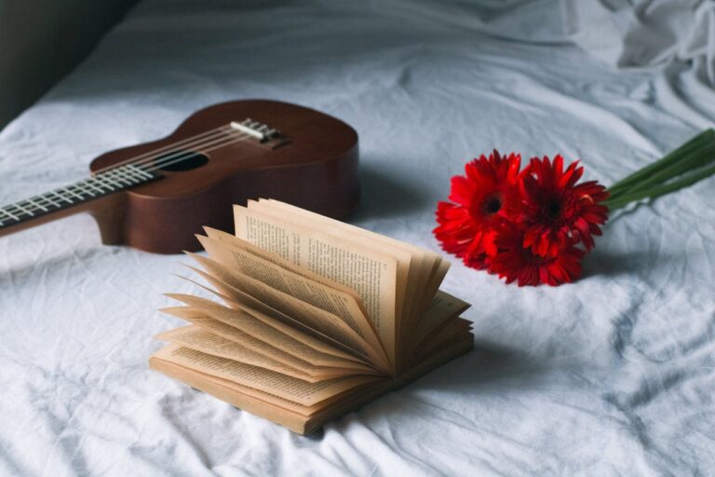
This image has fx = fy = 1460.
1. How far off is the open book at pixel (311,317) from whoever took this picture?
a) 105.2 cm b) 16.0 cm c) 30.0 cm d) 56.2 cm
a)
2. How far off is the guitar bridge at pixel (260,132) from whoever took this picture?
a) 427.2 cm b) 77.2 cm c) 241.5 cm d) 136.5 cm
d)
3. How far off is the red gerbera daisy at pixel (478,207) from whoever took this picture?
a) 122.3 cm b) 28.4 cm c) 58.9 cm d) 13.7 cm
a)
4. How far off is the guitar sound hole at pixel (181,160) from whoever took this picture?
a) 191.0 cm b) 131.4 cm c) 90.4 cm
b)
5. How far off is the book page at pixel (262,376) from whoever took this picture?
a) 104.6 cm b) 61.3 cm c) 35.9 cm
a)
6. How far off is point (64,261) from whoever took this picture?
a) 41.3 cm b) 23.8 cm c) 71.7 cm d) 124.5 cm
d)
